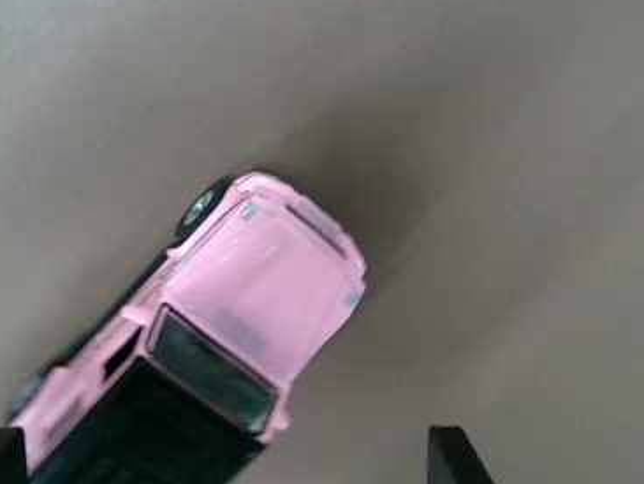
Operator: Compute the depth of the spot at 108,88 in camera coordinates.
Robot: Approximately 0.188 metres
Operator: Along the viewing direction, how far away is the spot at 389,157?
Robot: Approximately 0.210 metres
Operator: Is the spot at 291,224 at a shallower depth than the spot at 465,175? (yes/no)
Robot: Yes
Operator: How far away does the spot at 187,310 sit from the point where this was shot?
Robot: Approximately 0.181 metres
Operator: From where this photo was taken, how far away is the spot at 321,296?
Robot: Approximately 0.190 metres
Operator: I'd like the distance from the camera to the spot at 57,0.
Robot: Approximately 0.177 metres
